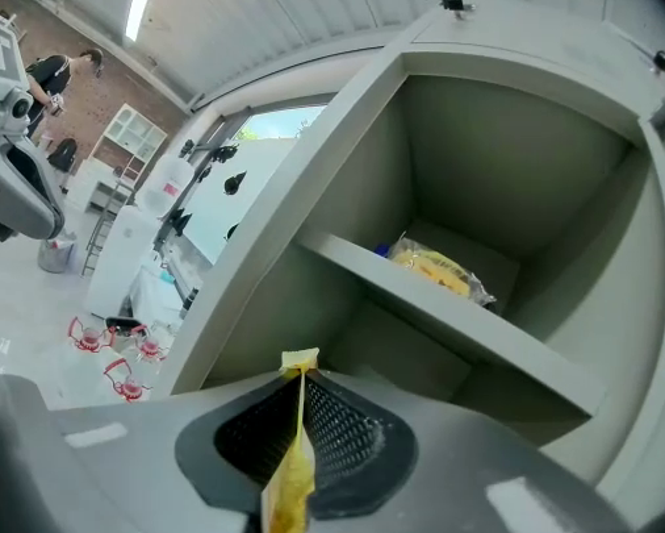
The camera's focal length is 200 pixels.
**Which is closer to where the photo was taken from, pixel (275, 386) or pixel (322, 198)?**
Pixel (275, 386)

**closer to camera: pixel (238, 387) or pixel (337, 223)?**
Pixel (238, 387)

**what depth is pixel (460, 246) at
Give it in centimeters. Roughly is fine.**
About 44 cm

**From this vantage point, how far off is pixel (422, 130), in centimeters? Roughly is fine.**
About 26 cm

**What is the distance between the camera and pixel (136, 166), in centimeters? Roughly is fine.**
About 240 cm

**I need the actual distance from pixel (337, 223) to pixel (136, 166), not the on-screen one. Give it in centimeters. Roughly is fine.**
About 454 cm

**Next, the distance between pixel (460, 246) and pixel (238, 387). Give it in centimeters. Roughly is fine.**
About 52 cm

